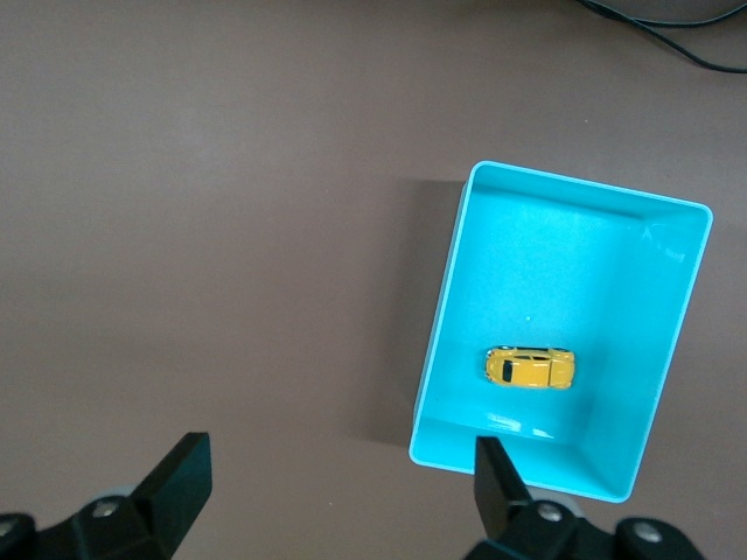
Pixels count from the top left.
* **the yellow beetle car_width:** 45 mm.
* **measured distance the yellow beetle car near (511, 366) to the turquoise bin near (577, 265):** 147 mm.
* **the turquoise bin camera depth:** 543 mm.
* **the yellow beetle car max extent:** 102 mm.
